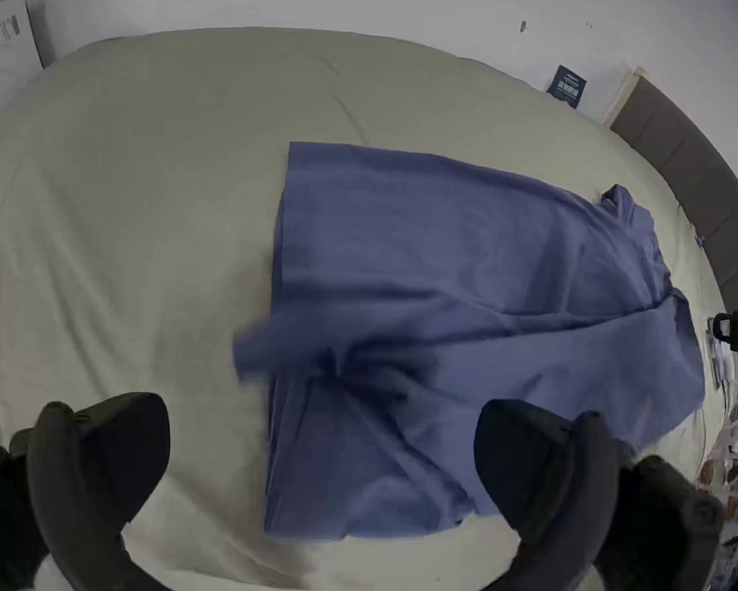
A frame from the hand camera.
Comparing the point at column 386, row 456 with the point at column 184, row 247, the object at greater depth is the point at column 184, row 247.
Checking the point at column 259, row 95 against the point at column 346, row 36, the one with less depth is the point at column 259, row 95.
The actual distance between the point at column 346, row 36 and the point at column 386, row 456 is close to 83.7cm.
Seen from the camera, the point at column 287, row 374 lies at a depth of 15.1cm.
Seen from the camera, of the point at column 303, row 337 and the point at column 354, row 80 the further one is the point at column 354, row 80.
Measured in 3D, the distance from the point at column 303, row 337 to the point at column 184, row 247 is 10.7cm.
